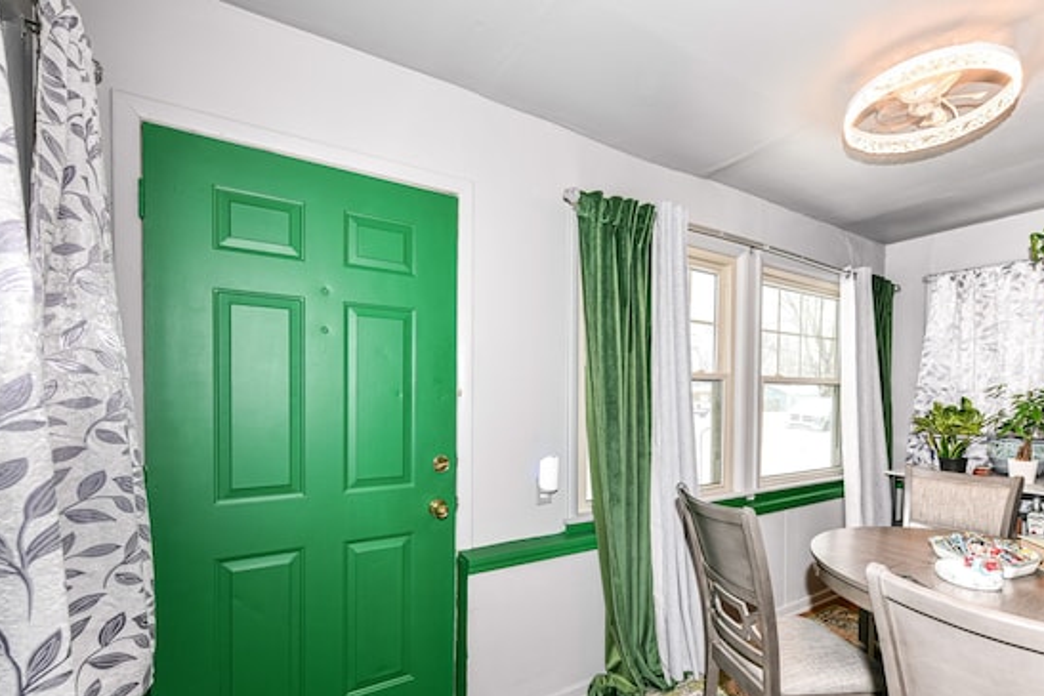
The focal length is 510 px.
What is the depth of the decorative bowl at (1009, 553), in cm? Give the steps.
Opposite edges: (931, 538), (1037, 570)
Real size ~ 33.8 cm
Size in pixels = sqrt((1037 - 931)**2 + (570 - 538)**2) = 111 px
Depth = focal length * real size / size in pixels = 510 * 33.8 / 111 = 155.3 cm
